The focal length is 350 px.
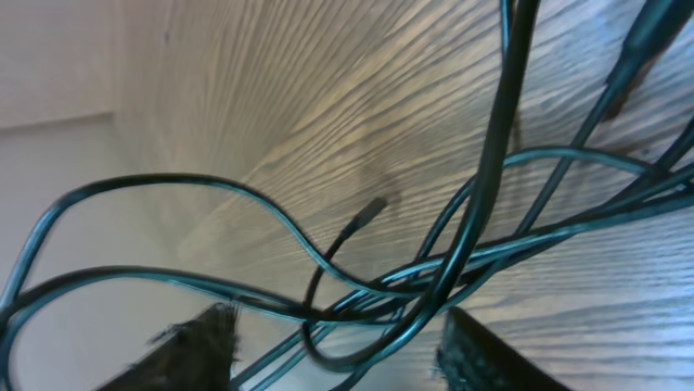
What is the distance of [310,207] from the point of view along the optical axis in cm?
32.9

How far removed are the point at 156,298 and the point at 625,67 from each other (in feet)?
3.351

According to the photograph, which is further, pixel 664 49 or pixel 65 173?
pixel 65 173

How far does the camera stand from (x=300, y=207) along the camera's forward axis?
0.343 metres

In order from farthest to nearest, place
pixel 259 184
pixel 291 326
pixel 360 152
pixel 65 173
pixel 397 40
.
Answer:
pixel 65 173
pixel 291 326
pixel 259 184
pixel 360 152
pixel 397 40

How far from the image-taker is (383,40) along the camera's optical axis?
7.95 inches

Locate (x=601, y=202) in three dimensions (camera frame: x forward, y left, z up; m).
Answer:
(0.148, -0.110, -0.004)

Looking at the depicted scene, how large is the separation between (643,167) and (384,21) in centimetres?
14.2

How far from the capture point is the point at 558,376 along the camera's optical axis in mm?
194

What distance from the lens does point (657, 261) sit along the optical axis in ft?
0.463

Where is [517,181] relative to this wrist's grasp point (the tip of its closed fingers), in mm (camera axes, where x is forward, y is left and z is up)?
(78, -86, 41)

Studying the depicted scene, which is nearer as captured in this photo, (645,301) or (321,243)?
(645,301)

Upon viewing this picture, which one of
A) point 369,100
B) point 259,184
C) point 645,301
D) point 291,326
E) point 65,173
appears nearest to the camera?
point 645,301

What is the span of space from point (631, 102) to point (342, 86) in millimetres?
160

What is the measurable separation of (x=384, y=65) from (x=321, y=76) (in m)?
0.061

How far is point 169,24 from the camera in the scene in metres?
0.425

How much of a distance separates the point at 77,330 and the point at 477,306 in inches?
36.87

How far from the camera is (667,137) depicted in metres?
0.125

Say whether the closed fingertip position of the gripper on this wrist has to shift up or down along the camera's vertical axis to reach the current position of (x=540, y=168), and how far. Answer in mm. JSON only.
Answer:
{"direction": "up", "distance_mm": 46}

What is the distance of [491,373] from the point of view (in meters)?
0.064

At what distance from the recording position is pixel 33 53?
0.615m

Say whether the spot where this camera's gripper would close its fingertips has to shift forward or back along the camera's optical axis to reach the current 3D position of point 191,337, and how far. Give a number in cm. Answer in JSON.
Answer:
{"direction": "back", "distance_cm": 2.4}

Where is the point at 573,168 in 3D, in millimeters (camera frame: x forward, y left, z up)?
(152, -100, 11)

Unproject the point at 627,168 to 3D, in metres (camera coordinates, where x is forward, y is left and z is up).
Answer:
(0.137, -0.111, 0.010)

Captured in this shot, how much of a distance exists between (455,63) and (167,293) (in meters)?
0.963

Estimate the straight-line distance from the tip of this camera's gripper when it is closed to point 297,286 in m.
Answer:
0.331

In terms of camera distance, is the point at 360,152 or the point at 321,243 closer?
the point at 360,152
